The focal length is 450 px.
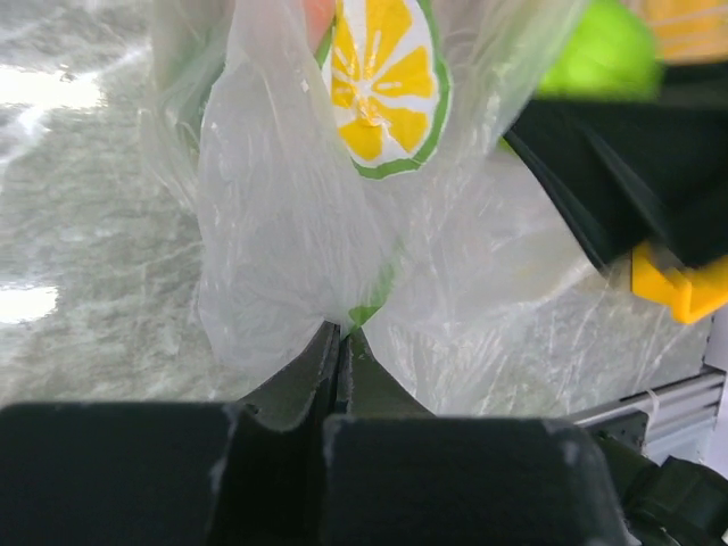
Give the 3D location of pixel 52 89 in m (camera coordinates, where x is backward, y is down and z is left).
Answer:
(-0.218, -0.092, 0.153)

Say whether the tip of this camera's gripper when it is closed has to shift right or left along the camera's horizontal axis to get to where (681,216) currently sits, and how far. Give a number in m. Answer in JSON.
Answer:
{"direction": "right", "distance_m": 0.114}

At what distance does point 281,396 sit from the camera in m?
0.083

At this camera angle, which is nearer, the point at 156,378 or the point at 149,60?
the point at 149,60

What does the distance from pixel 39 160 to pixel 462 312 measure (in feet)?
0.965

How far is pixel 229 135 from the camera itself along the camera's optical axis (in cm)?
24.4

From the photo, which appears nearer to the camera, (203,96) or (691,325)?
(203,96)

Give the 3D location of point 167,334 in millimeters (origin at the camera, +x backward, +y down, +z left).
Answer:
(-269, 36, 118)

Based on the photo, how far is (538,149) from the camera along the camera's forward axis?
17.4 cm

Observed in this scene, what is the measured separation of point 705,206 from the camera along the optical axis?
0.143m

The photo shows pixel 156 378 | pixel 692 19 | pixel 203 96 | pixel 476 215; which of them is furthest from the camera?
pixel 692 19

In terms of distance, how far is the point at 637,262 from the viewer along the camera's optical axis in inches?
18.04

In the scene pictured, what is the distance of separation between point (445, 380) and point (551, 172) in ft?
0.802

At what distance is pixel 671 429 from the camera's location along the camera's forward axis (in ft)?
1.942

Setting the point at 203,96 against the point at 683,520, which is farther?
the point at 683,520

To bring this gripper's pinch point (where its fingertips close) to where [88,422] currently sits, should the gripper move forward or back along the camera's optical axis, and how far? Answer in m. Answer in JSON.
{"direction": "back", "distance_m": 0.116}

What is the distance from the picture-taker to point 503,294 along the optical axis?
36.8 centimetres

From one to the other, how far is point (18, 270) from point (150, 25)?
0.144 metres

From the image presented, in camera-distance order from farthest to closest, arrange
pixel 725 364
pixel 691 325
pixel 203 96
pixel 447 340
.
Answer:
pixel 725 364, pixel 691 325, pixel 447 340, pixel 203 96

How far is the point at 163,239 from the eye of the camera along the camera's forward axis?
0.256 metres

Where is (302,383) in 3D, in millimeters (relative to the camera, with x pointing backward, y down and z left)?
(-90, 22, 12)

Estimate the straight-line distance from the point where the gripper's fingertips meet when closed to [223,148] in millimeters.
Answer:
151

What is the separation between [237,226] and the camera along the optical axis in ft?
0.848

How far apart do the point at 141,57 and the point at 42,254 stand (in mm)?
116

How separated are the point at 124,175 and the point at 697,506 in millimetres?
511

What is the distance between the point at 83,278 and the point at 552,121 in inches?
9.61

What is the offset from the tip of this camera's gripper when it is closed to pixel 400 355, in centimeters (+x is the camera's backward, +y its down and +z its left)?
(-20.2, 4.5, -3.6)
